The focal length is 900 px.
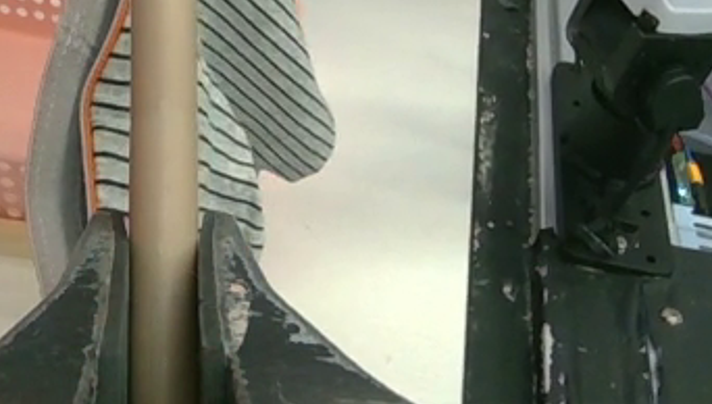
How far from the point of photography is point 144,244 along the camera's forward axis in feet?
0.40

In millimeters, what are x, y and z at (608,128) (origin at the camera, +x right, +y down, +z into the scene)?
(163, -51, 636)

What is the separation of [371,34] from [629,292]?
28.9cm

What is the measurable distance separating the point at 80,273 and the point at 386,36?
2.212 feet

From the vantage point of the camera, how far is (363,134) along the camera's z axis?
2.244ft

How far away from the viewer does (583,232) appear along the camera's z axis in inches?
24.85

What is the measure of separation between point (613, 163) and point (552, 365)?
15.4 centimetres

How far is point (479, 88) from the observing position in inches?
29.20

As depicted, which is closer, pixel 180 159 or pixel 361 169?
pixel 180 159

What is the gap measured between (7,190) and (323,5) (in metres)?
0.35

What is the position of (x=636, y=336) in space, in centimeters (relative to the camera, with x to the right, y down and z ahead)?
(16.4, 7.9, 59.7)

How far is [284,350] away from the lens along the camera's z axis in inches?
3.63

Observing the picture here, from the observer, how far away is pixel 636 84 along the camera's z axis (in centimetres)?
58.8

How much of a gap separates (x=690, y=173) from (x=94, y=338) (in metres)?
0.66

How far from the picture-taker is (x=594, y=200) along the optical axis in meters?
0.65

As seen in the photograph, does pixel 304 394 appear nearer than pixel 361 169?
Yes

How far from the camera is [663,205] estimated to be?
0.67 meters

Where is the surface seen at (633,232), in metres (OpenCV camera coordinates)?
(0.178, 0.018, 0.643)

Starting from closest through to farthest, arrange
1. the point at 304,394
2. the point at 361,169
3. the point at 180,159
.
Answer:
1. the point at 304,394
2. the point at 180,159
3. the point at 361,169

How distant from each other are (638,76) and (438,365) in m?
0.21

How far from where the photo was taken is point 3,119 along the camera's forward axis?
62.6cm

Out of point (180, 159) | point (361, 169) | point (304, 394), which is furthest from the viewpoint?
point (361, 169)
